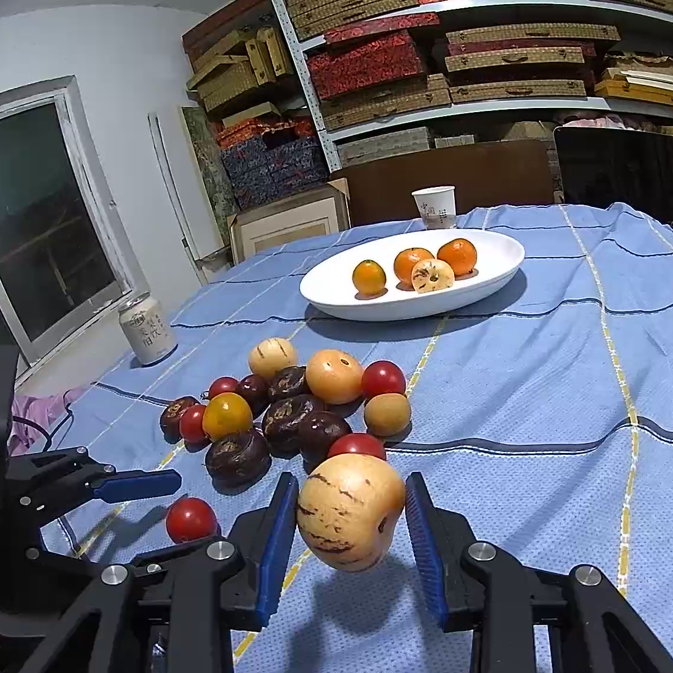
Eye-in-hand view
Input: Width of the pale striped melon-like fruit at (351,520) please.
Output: around 3.3 cm
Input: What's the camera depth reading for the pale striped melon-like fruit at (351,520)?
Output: around 10.2 cm
